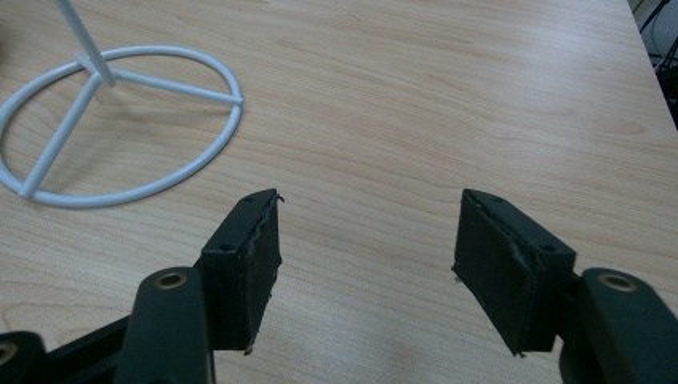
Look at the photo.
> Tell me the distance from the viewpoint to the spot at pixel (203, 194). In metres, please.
About 0.176 m
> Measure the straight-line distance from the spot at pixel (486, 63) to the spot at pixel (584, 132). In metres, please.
About 0.084 m
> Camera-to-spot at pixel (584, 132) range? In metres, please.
About 0.217 m
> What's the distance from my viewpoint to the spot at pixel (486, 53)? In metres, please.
About 0.266 m
